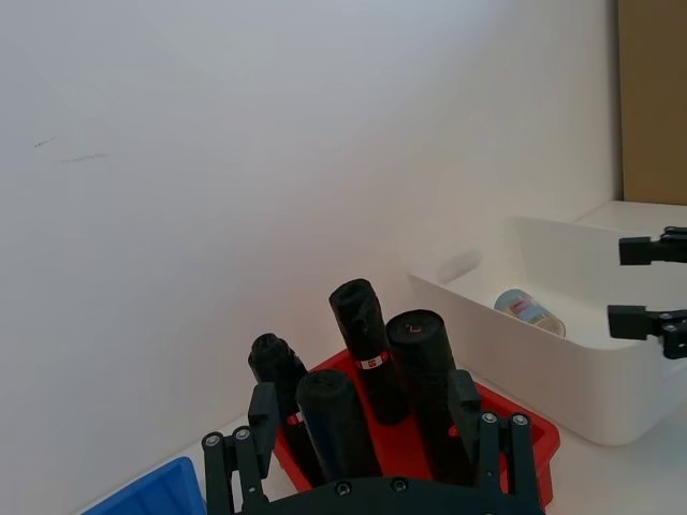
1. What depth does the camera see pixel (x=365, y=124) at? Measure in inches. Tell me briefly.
Maybe 21.5 in.
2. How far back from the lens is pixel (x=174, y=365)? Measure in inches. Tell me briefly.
Approximately 19.0 in.
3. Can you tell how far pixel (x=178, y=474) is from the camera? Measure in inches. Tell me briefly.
That's 15.2 in.
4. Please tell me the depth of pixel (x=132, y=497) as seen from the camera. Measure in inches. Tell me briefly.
I'd estimate 14.6 in.
